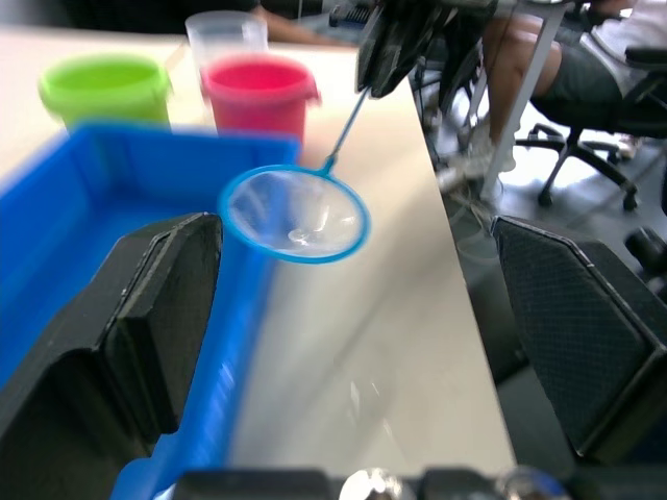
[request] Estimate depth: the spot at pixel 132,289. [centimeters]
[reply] 6.1 cm.
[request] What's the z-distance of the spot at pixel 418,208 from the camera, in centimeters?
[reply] 43.3 cm.
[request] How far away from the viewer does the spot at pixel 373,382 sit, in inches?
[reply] 10.6 in.
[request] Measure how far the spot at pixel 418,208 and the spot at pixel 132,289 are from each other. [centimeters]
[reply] 39.5 cm.
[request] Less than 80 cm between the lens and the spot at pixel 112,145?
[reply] Yes.
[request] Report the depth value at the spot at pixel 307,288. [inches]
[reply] 13.1 in.
